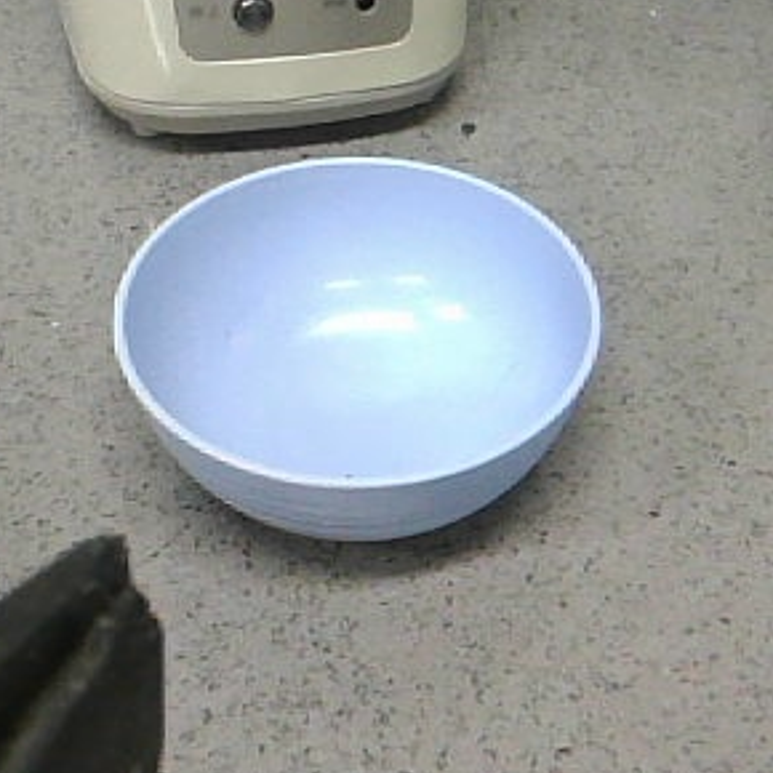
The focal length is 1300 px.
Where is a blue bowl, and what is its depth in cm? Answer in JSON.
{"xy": [355, 339], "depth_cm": 40.8}
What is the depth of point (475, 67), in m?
0.541
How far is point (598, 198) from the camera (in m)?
0.485
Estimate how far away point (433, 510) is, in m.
0.330
